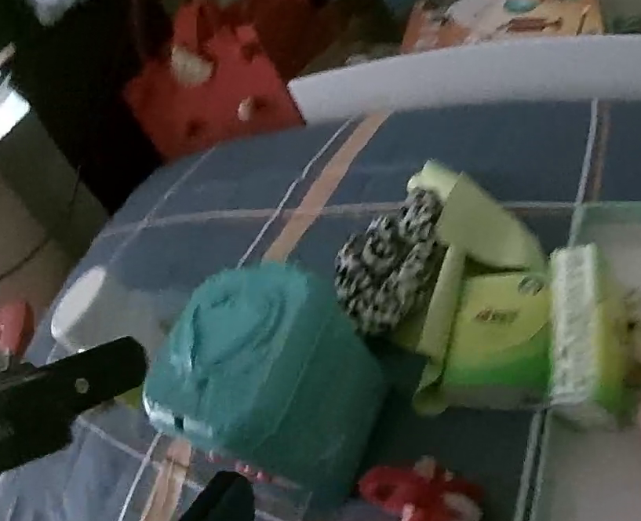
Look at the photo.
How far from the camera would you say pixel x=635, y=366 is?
15 centimetres
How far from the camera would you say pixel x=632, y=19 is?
47 centimetres
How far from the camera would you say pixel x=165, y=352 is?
20 centimetres
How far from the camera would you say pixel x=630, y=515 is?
13 centimetres
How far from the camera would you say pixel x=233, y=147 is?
55 centimetres
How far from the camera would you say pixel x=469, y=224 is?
24 centimetres
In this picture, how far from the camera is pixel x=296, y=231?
36 centimetres
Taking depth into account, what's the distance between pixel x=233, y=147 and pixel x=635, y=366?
49 centimetres
